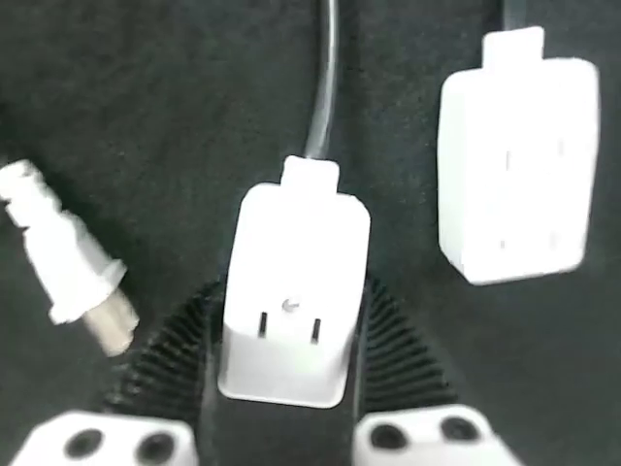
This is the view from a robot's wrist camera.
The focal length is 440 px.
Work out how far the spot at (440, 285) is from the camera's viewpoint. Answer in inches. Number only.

5.5

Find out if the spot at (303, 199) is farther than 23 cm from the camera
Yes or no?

No

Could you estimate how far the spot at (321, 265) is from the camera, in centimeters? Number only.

10.3

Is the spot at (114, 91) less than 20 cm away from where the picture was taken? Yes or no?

Yes

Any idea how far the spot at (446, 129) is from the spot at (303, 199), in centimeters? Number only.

4.3

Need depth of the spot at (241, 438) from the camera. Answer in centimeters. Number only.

16.5

